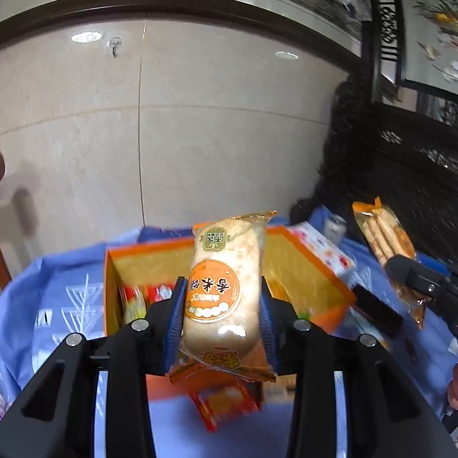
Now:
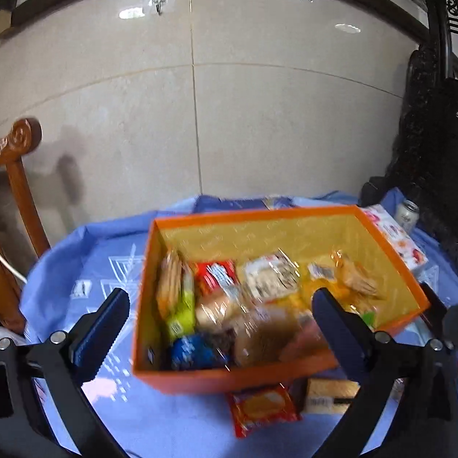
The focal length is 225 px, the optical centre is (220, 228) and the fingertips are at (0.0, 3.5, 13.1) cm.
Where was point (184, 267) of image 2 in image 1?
[136, 291]
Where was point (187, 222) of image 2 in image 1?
[136, 251]
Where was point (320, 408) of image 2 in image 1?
[276, 397]
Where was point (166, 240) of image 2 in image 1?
[118, 268]
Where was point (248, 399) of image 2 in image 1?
[210, 397]
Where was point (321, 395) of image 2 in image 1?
[276, 386]
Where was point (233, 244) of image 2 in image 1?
[177, 268]
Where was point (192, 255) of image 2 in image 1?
[142, 280]
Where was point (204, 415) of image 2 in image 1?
[174, 415]
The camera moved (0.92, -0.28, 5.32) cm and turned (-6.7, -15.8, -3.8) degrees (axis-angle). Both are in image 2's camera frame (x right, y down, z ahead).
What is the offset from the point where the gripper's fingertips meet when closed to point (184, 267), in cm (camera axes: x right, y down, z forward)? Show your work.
Match in image 1: (136, 291)
Lens distortion: too large to triangulate
Depth by eye ~ 31.1 cm
Right of the camera = (x - centre x) * depth / focal length = (184 - 220) * 31.1 / 225 = -5.0 cm
Down from the camera = (y - centre y) * depth / focal length = (267 - 228) * 31.1 / 225 = 5.4 cm
Offset = (right, down, depth) - fingertips = (-5.0, 5.4, 31.1) - (0.0, 3.5, 13.1) = (-5.0, 1.9, 18.0) cm
Between the fingers? no
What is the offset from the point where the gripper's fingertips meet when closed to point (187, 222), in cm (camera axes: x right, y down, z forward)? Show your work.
Match in image 1: (136, 251)
Lens distortion: too large to triangulate
Depth by eye ~ 32.1 cm
Right of the camera = (x - centre x) * depth / focal length = (187 - 220) * 32.1 / 225 = -4.7 cm
Down from the camera = (y - centre y) * depth / focal length = (222 - 228) * 32.1 / 225 = -0.9 cm
Offset = (right, down, depth) - fingertips = (-4.7, -0.9, 32.1) - (0.0, 3.5, 13.1) = (-4.7, -4.4, 19.0) cm
Between the fingers? no
